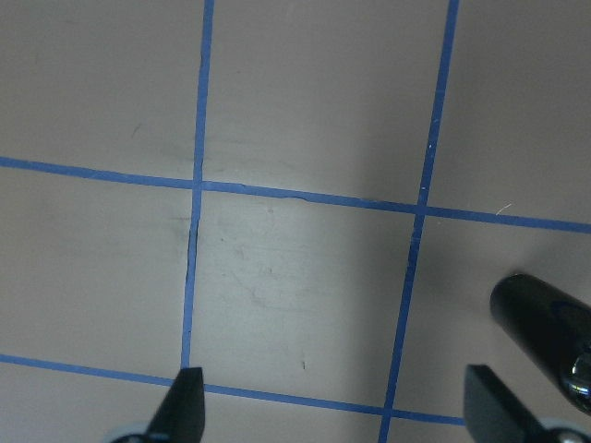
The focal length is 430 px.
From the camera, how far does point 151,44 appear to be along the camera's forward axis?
0.441 m

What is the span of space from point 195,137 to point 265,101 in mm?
84

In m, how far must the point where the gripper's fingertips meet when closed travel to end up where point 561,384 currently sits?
0.259

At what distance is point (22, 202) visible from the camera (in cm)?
47.9

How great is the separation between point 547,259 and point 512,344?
0.102 m

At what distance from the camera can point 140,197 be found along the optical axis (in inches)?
18.49

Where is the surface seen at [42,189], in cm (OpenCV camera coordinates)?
(-28.6, -3.5, 47.5)

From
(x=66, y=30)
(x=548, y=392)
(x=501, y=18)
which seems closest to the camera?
(x=501, y=18)

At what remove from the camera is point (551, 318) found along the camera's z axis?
0.362 metres

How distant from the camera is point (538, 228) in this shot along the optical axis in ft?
1.475

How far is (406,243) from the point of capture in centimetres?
46.0

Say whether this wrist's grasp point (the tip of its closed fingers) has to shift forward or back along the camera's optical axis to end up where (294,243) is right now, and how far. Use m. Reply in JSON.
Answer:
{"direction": "forward", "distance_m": 0.308}

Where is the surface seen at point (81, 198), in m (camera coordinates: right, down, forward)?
(-0.242, -0.025, 0.474)

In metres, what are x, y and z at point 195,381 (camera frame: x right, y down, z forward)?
(-0.033, 0.051, 0.135)

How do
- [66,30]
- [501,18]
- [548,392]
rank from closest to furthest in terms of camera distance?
1. [501,18]
2. [66,30]
3. [548,392]

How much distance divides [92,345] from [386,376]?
0.346 m

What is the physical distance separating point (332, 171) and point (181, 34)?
0.209 metres

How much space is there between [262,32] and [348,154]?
151mm

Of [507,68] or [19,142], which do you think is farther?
[19,142]

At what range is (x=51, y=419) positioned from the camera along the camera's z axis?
20.70 inches

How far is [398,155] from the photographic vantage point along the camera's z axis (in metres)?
0.445

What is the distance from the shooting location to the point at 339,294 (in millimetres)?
475

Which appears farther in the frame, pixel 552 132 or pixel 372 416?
pixel 372 416

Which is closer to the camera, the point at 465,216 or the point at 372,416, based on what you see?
the point at 465,216

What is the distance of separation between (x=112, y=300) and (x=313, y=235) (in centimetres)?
24.5

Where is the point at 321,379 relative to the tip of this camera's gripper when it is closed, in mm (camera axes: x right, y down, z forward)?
(14, 125, 333)

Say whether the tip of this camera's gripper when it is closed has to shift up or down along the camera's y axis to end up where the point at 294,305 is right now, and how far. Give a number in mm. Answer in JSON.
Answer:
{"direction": "down", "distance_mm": 37}
